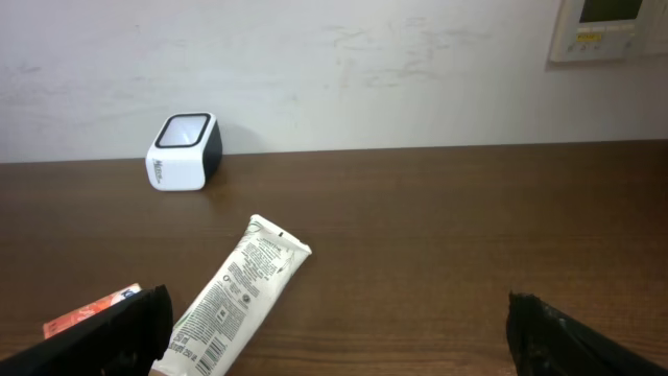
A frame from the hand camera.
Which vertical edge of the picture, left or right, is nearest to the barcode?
left
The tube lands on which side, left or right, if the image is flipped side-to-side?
right
